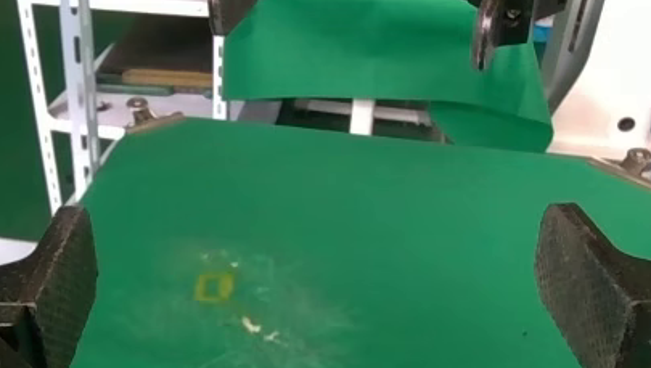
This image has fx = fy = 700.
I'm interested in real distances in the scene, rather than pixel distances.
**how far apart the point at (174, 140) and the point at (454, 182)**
31.5 centimeters.

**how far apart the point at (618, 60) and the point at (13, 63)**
218.7 centimeters.

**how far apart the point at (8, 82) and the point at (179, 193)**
219.4 centimeters.

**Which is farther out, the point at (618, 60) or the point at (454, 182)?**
The point at (618, 60).

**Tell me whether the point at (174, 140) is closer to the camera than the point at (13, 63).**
Yep.

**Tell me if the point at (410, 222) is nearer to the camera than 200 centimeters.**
Yep.

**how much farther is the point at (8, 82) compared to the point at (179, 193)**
187.6 centimeters.

